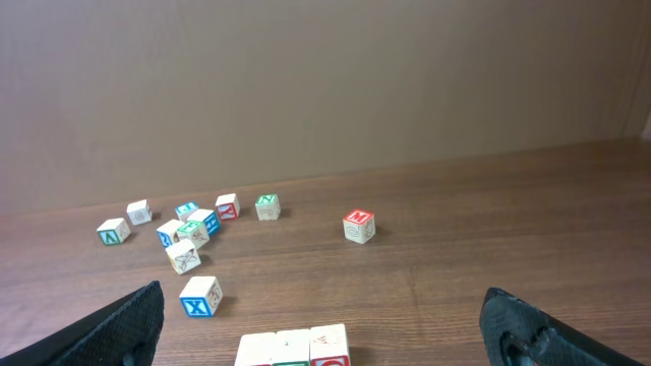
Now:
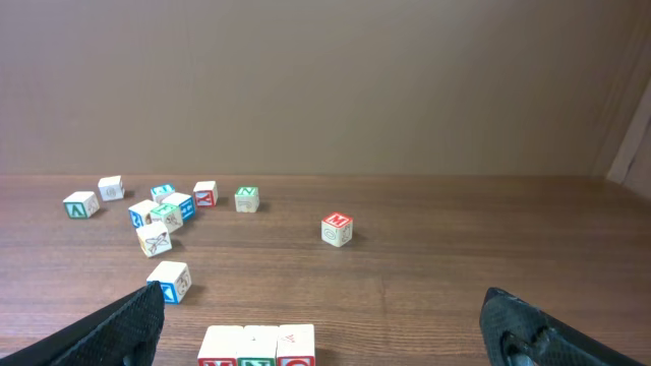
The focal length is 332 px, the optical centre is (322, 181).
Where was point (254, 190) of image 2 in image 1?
[274, 197]
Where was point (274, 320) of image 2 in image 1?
[305, 323]
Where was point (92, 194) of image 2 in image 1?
[122, 220]
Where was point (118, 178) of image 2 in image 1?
[144, 202]
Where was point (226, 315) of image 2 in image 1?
[259, 323]
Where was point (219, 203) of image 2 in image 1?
[241, 214]
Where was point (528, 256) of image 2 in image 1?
[562, 231]
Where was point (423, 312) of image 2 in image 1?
[456, 300]
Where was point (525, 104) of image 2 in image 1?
[540, 73]
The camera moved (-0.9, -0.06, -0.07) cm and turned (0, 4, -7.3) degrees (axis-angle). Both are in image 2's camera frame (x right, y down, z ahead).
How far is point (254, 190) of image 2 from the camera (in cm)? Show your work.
Match in image 1: (274, 197)
Lens distortion: small
With the camera's turn undone = (274, 197) rotated by (0, -4, 7.3) degrees = (248, 189)
Parallax in x = 248 - 254 = -6 px, too small to triangulate
Depth: about 51.0 cm
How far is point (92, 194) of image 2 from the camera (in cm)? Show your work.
Match in image 1: (122, 220)
Lens distortion: small
With the camera's turn undone = (122, 220) rotated by (0, -4, 7.3) degrees = (85, 193)
Parallax in x = 85 - 92 = -7 px, too small to triangulate
Depth: about 50.1 cm
